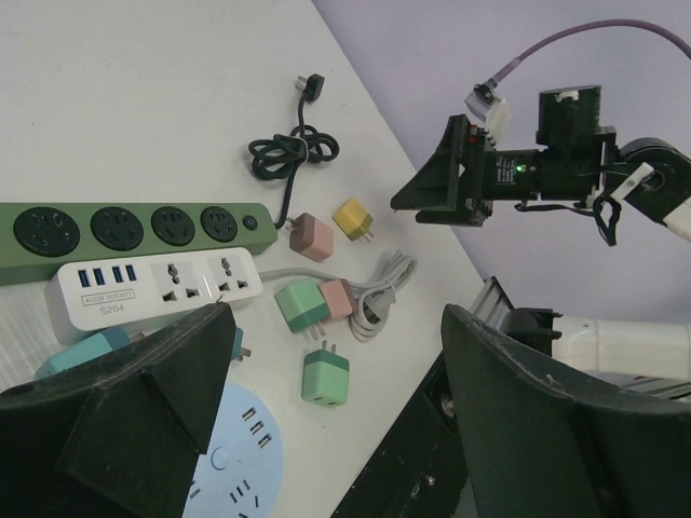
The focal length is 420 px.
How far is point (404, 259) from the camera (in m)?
0.57
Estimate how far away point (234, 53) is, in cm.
56.1
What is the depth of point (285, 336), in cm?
41.9
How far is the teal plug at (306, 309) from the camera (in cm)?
42.9
